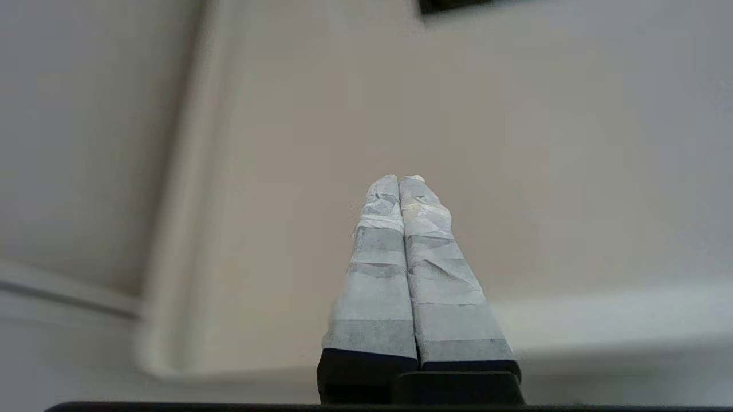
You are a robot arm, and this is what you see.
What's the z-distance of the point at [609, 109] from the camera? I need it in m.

Depth: 0.26 m.

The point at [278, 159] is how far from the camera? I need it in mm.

Maybe 331 mm.

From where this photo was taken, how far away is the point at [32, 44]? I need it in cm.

Looks like 26 cm.

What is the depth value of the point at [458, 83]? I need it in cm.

I'd say 31 cm.

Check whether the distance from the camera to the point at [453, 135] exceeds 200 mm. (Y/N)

Y

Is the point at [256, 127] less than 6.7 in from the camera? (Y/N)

N

